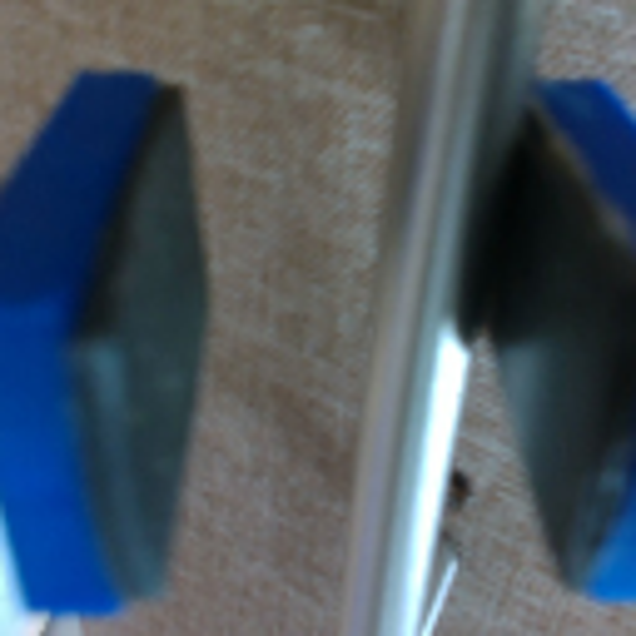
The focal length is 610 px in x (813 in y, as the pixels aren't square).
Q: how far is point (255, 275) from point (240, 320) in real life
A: 9 mm
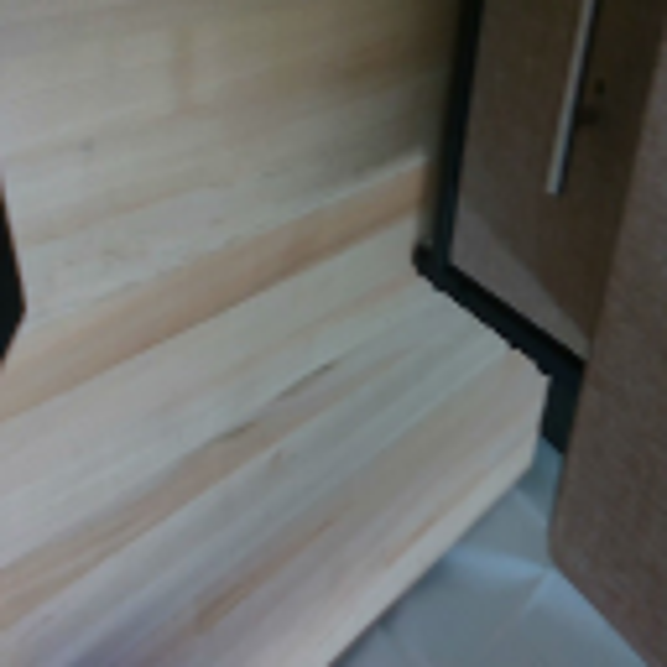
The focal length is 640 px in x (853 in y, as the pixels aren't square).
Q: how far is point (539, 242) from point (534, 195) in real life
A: 29 mm
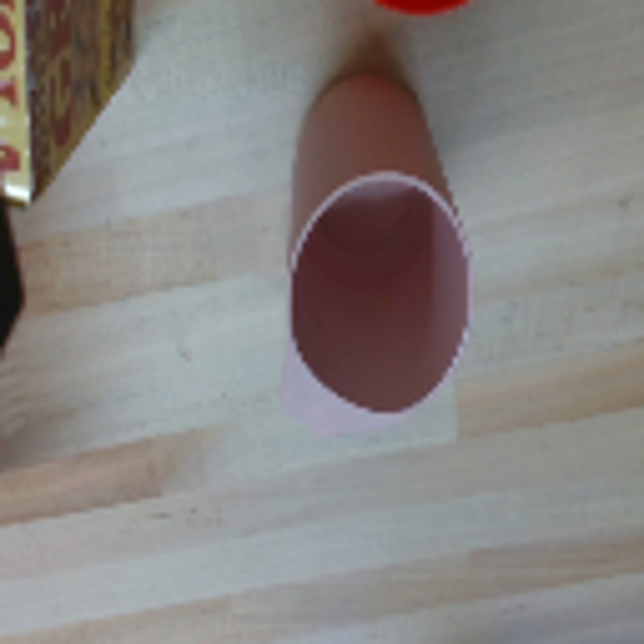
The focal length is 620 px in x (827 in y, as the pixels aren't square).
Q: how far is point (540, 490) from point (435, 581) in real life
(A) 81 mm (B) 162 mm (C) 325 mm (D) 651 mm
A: A
